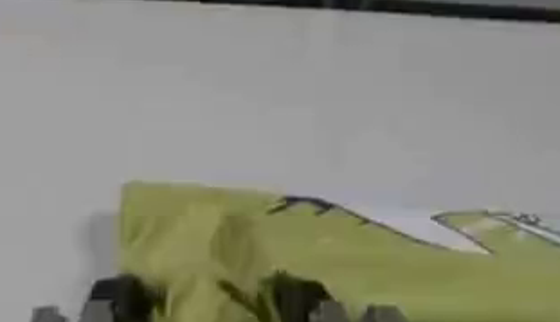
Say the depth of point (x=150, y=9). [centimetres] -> 52.6 centimetres
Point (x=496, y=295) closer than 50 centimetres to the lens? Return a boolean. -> true
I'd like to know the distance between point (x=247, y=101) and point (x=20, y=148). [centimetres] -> 14.7 centimetres
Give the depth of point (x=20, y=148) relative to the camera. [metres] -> 0.302 metres
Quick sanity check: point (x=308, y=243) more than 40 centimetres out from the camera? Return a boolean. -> false
